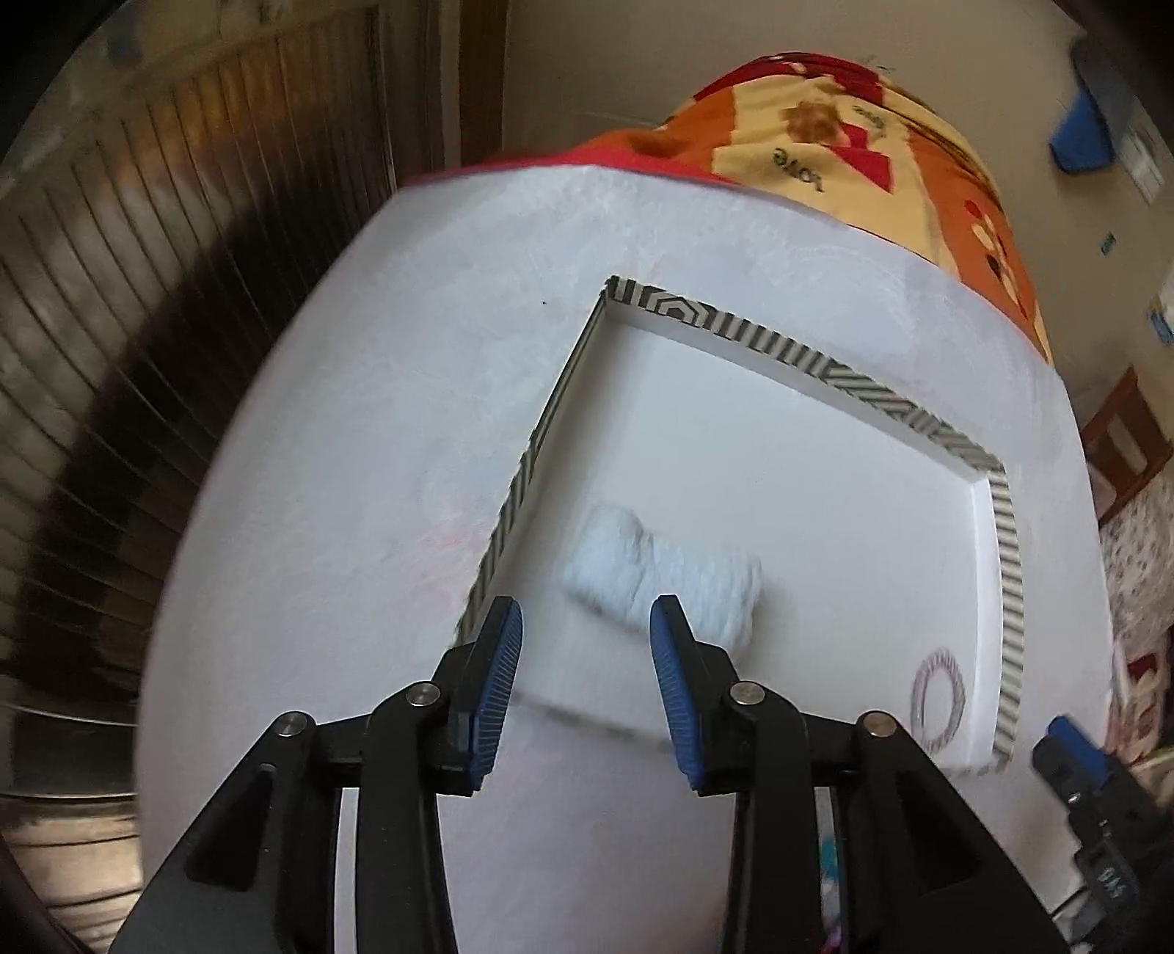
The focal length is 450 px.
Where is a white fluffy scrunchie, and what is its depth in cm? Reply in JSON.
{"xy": [665, 577], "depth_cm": 16.9}
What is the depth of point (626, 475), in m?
0.23
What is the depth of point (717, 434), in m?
0.25
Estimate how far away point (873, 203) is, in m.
0.28
